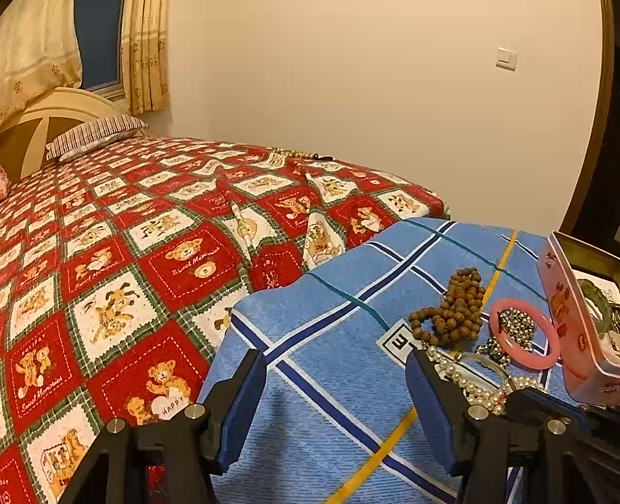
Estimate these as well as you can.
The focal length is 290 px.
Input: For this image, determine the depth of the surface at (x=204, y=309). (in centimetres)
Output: 22.1 centimetres
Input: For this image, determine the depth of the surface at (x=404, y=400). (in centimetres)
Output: 14.6 centimetres
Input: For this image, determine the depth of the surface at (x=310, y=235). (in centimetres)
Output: 29.8 centimetres
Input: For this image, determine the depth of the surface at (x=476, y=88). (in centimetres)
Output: 96.2 centimetres
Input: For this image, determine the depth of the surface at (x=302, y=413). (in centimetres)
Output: 13.0 centimetres
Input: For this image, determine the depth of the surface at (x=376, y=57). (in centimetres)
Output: 116.5 centimetres
